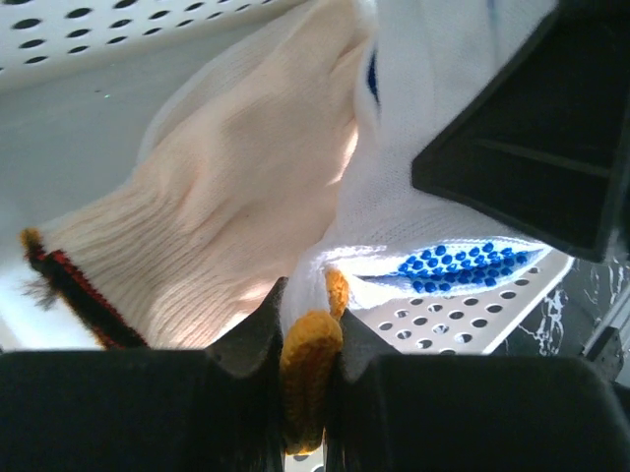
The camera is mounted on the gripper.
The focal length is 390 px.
How much depth separates point [76, 361] from point [234, 99]? No need to be exact.
Roughly 13cm
Give me the depth of point [207, 340]. No need to be exact.
Roughly 16cm
What distance is there between point [76, 361] and point [207, 340]? No need to be exact.
Roughly 13cm
